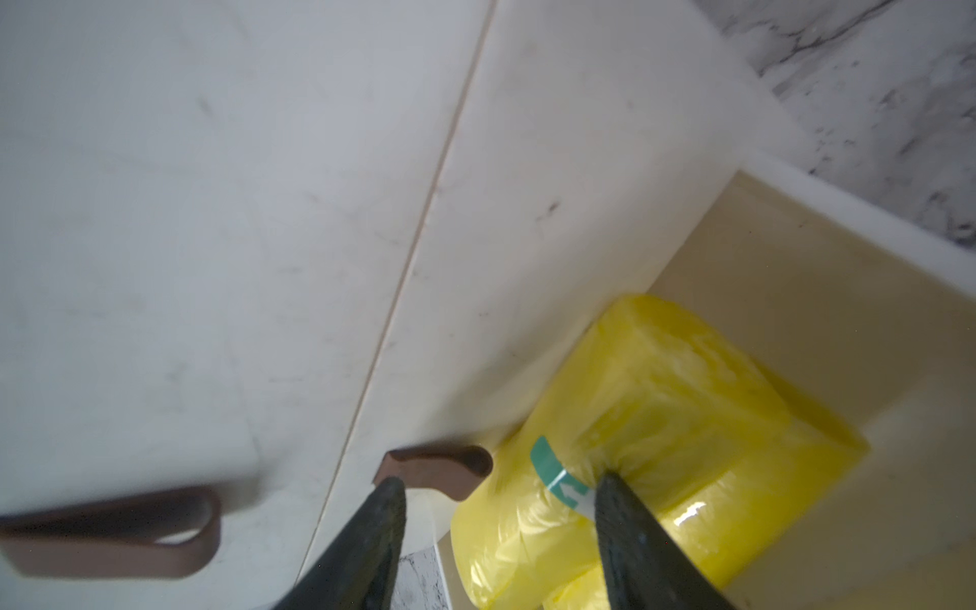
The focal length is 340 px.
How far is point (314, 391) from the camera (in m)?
0.074
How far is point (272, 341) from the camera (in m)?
0.061
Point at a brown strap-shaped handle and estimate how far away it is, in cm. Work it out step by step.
Position in the image: (93, 541)
Opposite edges: (106, 501), (117, 577)
Apparent size = √((117 - 106)² + (577 - 501)²) = 77 px
Physical size ≈ 1.6 cm
Depth = focal length · physical size / apparent size = 340 · 1.6 / 77 = 7.1 cm
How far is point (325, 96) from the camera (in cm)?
4.1
